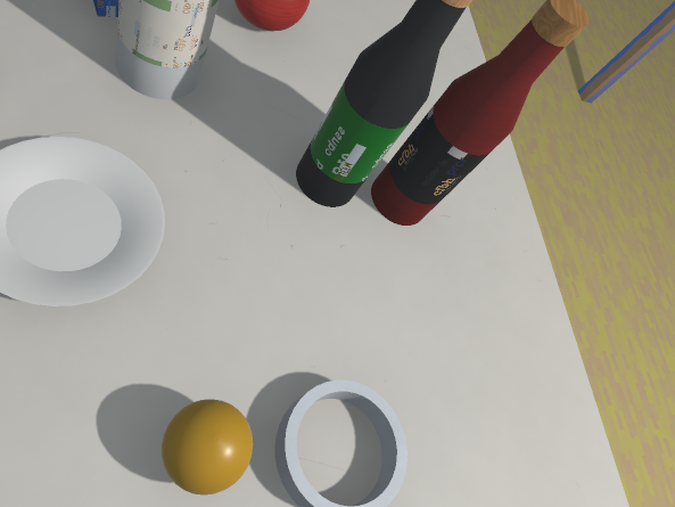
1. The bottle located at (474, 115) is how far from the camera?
40.7 centimeters
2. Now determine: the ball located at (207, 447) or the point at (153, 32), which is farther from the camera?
the point at (153, 32)
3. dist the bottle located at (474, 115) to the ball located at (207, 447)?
29.1 centimeters
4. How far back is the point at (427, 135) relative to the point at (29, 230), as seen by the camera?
5.9 centimeters
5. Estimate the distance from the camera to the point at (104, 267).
39.1 centimeters
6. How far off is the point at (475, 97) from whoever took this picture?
40.3 centimeters
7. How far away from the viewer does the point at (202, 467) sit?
31.8 centimeters
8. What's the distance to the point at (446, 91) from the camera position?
42.6 centimeters
